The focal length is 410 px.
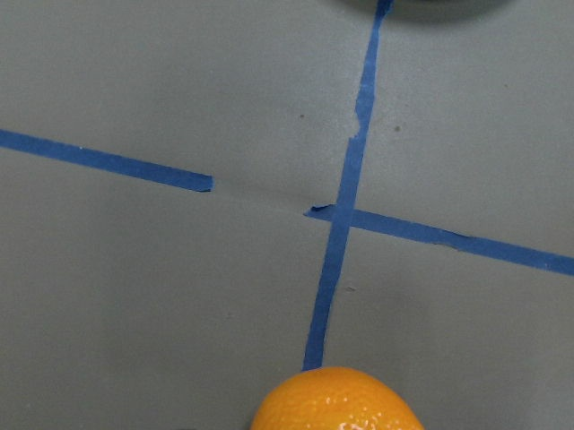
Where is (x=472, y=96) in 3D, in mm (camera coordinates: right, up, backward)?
(109, 70, -245)

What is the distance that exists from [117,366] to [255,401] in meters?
0.069

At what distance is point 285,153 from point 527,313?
0.505 feet

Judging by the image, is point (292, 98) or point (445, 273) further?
point (292, 98)

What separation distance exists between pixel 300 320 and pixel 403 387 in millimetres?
60

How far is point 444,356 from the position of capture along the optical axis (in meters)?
0.210

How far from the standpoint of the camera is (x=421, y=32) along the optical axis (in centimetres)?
25.4

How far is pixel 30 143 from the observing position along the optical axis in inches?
8.92

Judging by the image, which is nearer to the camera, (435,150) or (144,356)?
(144,356)

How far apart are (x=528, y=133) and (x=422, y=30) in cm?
8.9

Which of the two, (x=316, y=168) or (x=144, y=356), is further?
(x=316, y=168)

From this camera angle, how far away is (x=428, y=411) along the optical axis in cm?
20.3

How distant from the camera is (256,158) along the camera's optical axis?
0.755 feet

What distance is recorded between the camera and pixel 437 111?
24.2 centimetres

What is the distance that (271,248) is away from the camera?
0.717 ft

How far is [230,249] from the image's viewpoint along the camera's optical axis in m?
0.218

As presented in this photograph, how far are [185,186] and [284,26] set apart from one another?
11.6 centimetres

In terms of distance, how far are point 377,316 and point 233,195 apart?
9.9cm

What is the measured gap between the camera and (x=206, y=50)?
24.5cm

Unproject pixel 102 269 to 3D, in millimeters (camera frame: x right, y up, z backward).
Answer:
(-95, -29, -213)

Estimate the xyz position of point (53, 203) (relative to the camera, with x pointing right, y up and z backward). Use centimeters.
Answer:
(-12.4, 0.5, -22.0)
